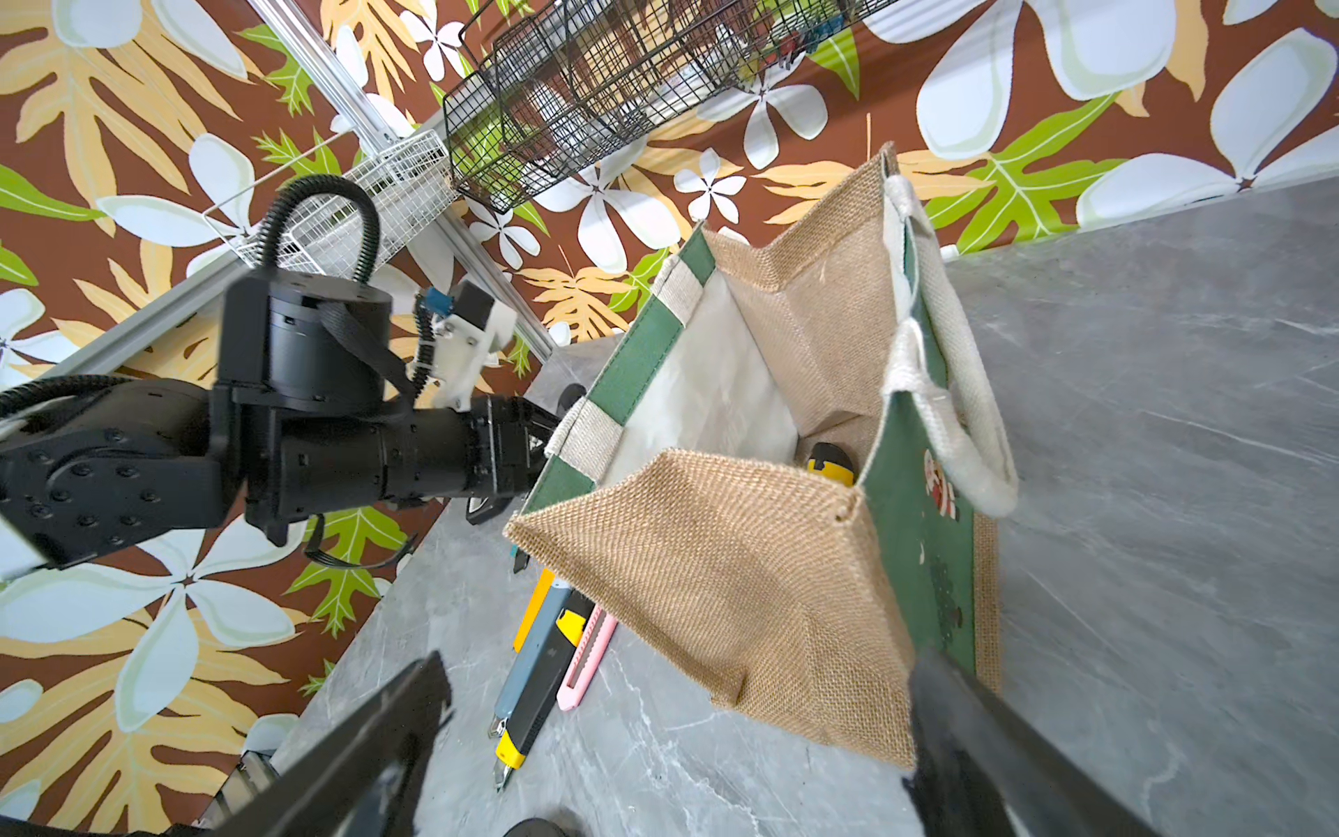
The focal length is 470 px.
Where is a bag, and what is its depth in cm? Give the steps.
Pixel: (704, 568)
Endpoints: (677, 666), (962, 312)
Apparent span = √((962 - 677)² + (666 - 312)²) = 454 px
Physical span ≈ 24.4 cm
Distance from the camera = focal length × physical span / apparent span = 470 × 24.4 / 454 = 25.3 cm
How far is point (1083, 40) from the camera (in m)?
0.405
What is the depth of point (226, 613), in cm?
59.2
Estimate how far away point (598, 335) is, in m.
0.939
